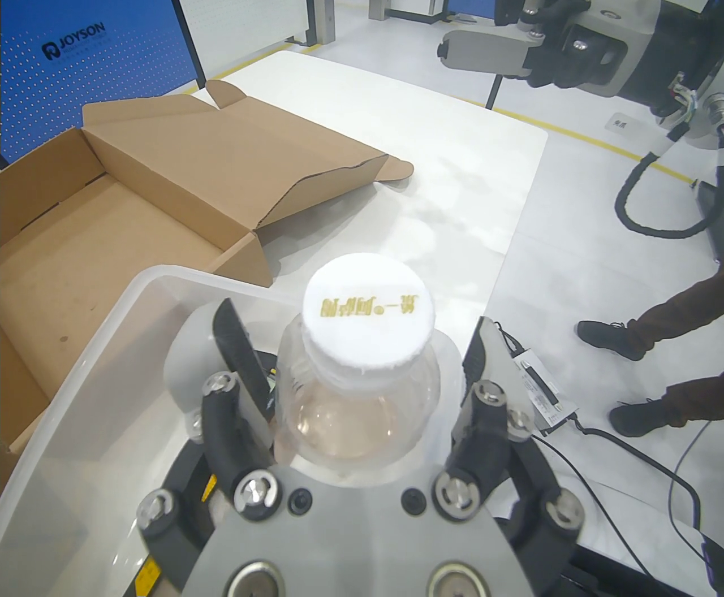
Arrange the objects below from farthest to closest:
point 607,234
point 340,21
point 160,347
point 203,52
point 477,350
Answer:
point 340,21, point 203,52, point 607,234, point 160,347, point 477,350

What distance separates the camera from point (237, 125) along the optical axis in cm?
39.2

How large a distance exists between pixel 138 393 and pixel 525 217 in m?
1.715

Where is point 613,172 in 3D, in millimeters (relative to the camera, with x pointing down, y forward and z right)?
(-925, 1678, 1716)

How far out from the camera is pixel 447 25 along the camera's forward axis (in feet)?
10.244

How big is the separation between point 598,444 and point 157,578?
1.216 m

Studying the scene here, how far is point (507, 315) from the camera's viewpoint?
3.664 feet

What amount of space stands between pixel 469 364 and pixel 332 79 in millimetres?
628

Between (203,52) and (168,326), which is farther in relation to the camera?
(203,52)

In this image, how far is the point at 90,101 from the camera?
61.23 inches

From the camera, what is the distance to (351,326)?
3.38 inches

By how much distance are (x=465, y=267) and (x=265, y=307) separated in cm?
22.7

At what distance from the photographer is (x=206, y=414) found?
0.257 feet

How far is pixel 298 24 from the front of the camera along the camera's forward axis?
2451 millimetres

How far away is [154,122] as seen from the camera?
1.117 feet

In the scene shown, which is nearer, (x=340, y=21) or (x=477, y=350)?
(x=477, y=350)

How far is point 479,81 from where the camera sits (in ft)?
7.598

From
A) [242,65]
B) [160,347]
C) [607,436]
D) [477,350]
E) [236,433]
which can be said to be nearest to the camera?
[236,433]

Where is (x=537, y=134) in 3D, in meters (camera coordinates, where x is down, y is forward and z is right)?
(-0.310, 0.453, 0.316)

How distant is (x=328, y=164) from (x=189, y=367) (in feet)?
1.144

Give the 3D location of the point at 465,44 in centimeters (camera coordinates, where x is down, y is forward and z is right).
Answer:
(-14.9, 14.1, 6.1)
